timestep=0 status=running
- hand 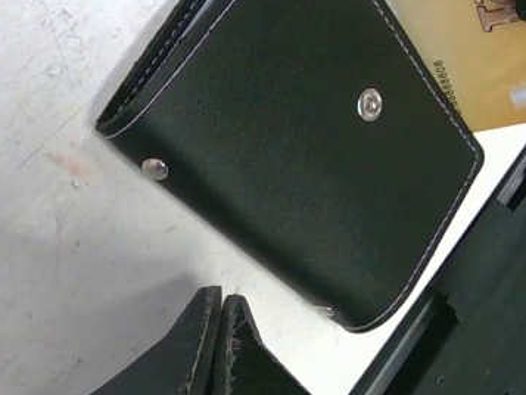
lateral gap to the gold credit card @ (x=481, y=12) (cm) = right by 7.0
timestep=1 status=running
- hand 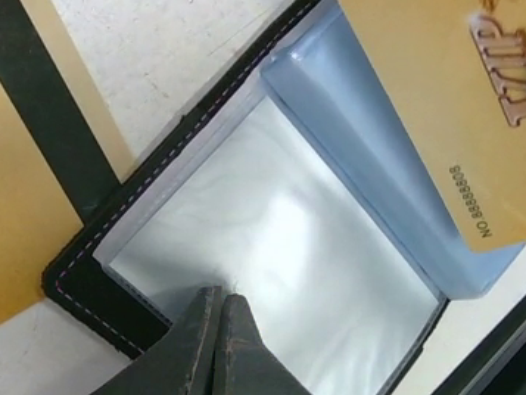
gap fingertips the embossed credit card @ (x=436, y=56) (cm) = 7.8
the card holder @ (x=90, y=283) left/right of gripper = left
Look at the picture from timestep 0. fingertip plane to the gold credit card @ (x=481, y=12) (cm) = 6.8
